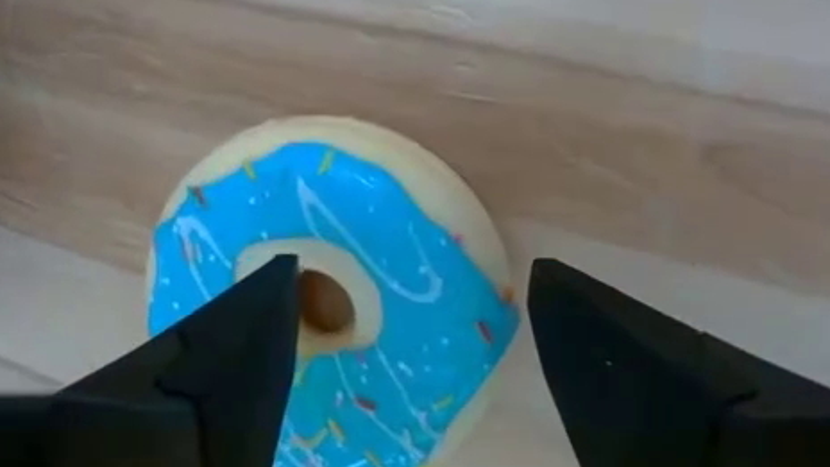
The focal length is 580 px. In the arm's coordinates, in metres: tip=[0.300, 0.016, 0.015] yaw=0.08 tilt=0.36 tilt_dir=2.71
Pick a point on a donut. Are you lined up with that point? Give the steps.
Donut: pixel (324, 303)
Spot straight below the gripper: (420, 278)
Gap right in the picture ≈ -0.021 m
Gap up in the picture ≈ -0.009 m
Picture right, in the arm's axes = (cos(yaw), sin(yaw)) = (cos(0.08), sin(0.08)) = (0.997, 0.080)
Picture up, in the arm's axes = (-sin(yaw), cos(yaw)) = (-0.080, 0.997)
Move = gap right × picture right + gap up × picture up = -0.021 × (0.997, 0.080) + (-0.009) × (-0.080, 0.997) = (-0.020, -0.011) m
Goal = tip + move = (0.300, 0.016) + (-0.020, -0.011) = (0.280, 0.005) m
Length of the move = √((-0.020)² + (-0.011)²) = 0.023 m
Lined up (within 0.02 m)? 0.023 ≥ 0.02, so no
